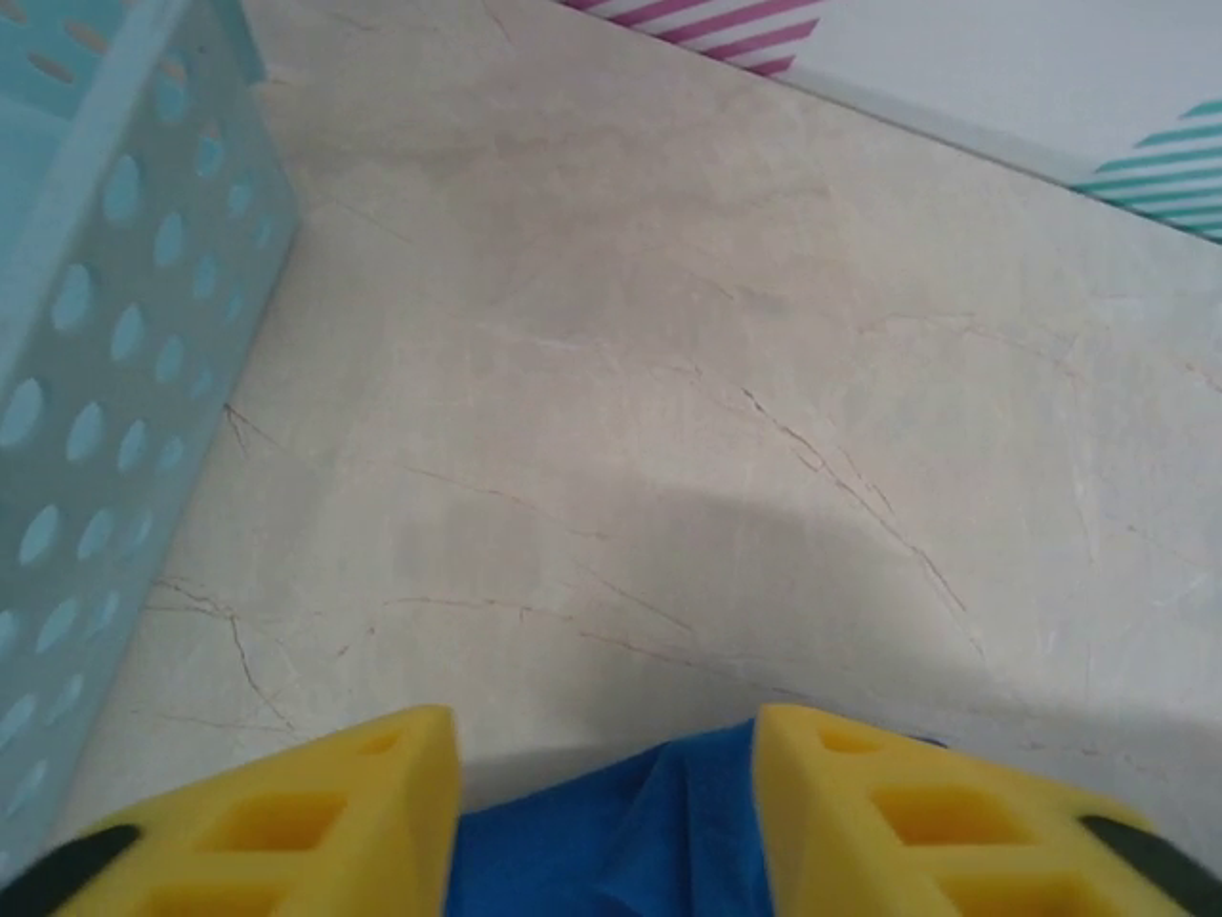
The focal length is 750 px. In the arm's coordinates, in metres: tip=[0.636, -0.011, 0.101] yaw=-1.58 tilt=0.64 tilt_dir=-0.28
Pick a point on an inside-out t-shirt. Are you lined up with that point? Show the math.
Inside-out t-shirt: pixel (615, 841)
Where the gripper would land, going straight down: (541, 677)
Error right in the image ≈ 0.012 m
Error up in the image ≈ -0.030 m
Image right, in the arm's axes = (cos(yaw), sin(yaw)) = (cos(-1.58), sin(-1.58)) = (-0.009, -1.000)
Image up, in the arm's axes = (-sin(yaw), cos(yaw)) = (1.000, -0.009)
Move = error right × image right + error up × image up = 0.012 × (-0.009, -1.000) + (-0.030) × (1.000, -0.009) = (-0.030, -0.012) m
Target = tip + move = (0.636, -0.011) + (-0.030, -0.012) = (0.606, -0.023) m
Distance to move = √((-0.030)² + (-0.012)²) = 0.032 m
Lined up (within 0.02 m)? 0.032 ≥ 0.02, so no
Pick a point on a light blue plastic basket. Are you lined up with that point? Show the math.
Light blue plastic basket: pixel (98, 384)
Where the gripper would land, going straight down: (541, 677)
Error right in the image ≈ -0.066 m
Error up in the image ≈ 0.046 m
Image right, in the arm's axes = (cos(yaw), sin(yaw)) = (cos(-1.58), sin(-1.58)) = (-0.009, -1.000)
Image up, in the arm's axes = (-sin(yaw), cos(yaw)) = (1.000, -0.009)
Move = error right × image right + error up × image up = -0.066 × (-0.009, -1.000) + 0.046 × (1.000, -0.009) = (0.047, 0.066) m
Target = tip + move = (0.636, -0.011) + (0.047, 0.066) = (0.683, 0.055) m
Distance to move = √(0.047² + 0.066²) = 0.081 m
Lined up (within 0.02 m)? 0.081 ≥ 0.02, so no
